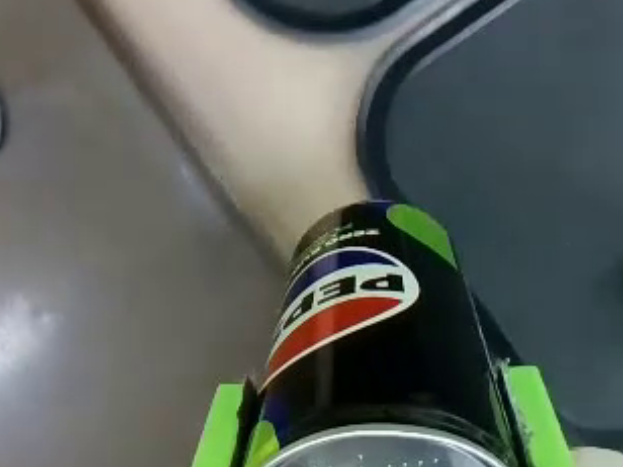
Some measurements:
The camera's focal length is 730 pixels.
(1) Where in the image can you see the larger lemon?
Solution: I can't spot any larger lemon.
(2) Find the slim cylindrical metal can. Give the pixel, then the depth in millimeters.
Solution: column 377, row 342, 155 mm
(3) Camera-to-spot at pixel column 227, row 100 range (millimeters)?
Solution: 350 mm
